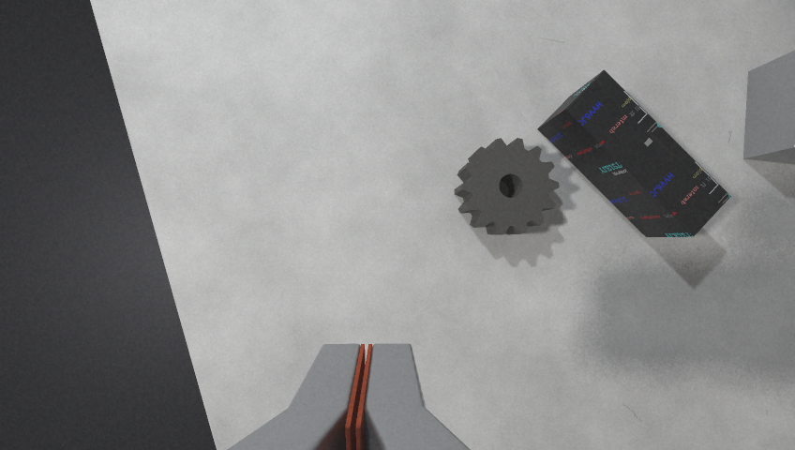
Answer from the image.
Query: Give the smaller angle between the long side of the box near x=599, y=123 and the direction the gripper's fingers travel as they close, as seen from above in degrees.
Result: approximately 45 degrees
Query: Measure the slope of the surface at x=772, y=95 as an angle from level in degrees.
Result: approximately 90 degrees
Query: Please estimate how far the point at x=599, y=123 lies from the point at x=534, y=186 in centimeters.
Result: approximately 4.6 cm
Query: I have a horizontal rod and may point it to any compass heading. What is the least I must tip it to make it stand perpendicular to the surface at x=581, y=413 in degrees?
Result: approximately 90 degrees
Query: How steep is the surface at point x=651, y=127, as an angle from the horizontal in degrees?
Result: approximately 0 degrees
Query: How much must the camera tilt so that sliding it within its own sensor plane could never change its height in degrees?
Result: approximately 3 degrees
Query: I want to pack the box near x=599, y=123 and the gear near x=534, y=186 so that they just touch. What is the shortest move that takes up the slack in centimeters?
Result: approximately 1.8 cm
